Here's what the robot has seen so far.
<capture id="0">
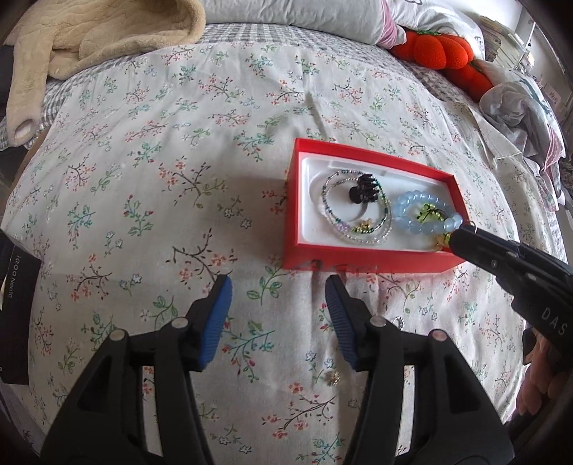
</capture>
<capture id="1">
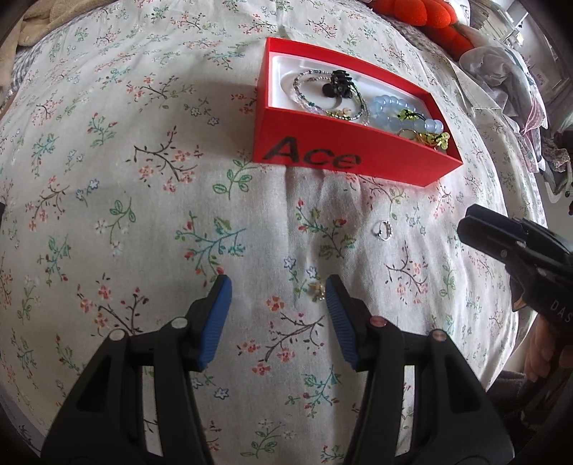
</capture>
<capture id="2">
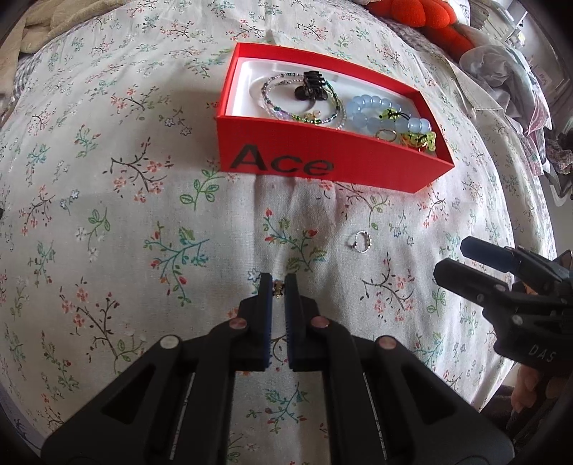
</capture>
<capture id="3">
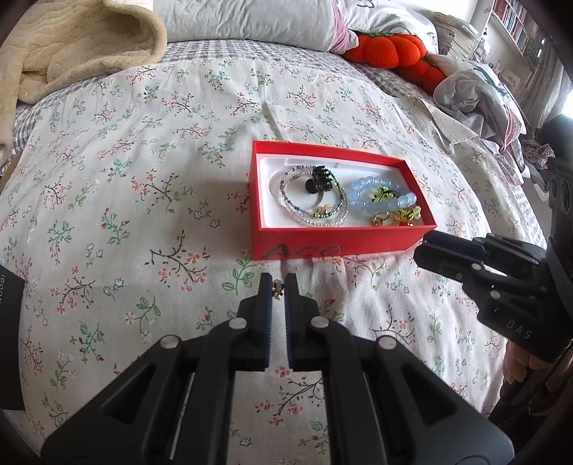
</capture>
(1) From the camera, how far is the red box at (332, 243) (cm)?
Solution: The camera is 17.7 cm from the red box at (332, 243).
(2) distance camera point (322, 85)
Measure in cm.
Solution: It's 36.7 cm away.
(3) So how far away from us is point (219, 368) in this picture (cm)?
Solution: 5.6 cm or so.
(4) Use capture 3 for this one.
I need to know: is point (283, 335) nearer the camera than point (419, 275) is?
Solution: Yes.
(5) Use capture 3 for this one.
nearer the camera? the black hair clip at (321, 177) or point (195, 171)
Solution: The black hair clip at (321, 177) is closer to the camera.
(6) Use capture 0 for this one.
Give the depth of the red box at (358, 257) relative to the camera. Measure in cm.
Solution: Roughly 14.3 cm from the viewpoint.
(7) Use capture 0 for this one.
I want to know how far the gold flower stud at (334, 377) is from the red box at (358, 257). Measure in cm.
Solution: Somewhere around 10.1 cm.
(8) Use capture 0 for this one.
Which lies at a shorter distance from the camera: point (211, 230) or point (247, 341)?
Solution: The closer one is point (247, 341).
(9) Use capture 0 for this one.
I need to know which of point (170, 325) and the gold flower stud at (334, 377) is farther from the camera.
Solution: The gold flower stud at (334, 377) is further.
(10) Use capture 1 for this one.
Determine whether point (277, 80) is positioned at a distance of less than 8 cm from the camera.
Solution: No.
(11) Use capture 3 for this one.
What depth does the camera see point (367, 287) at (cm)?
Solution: Looks like 19.2 cm.
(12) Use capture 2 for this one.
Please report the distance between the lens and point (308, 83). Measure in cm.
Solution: It's roughly 13.3 cm from the lens.
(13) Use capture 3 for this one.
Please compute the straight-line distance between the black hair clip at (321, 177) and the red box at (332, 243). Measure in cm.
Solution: 5.8 cm or so.
